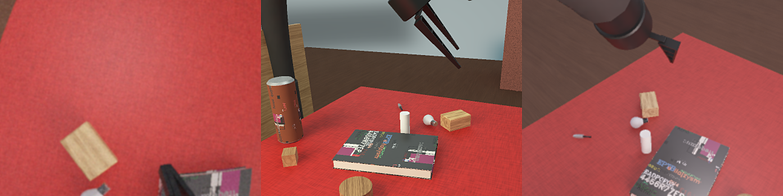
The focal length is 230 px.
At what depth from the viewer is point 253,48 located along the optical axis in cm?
29.8

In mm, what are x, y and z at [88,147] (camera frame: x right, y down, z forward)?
(-43, 54, 239)

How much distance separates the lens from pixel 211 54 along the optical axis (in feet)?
0.959

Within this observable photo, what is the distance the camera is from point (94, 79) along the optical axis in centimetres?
27.8

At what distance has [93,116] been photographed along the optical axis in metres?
0.272

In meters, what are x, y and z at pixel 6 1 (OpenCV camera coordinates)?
(-0.771, -0.616, 1.199)

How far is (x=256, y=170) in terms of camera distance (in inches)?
10.88

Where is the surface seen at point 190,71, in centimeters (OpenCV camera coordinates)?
(7.9, -3.2, 28.7)

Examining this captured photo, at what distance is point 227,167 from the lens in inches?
10.82

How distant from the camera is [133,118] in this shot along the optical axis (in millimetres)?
275

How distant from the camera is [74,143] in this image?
0.239 meters

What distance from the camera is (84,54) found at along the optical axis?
282mm
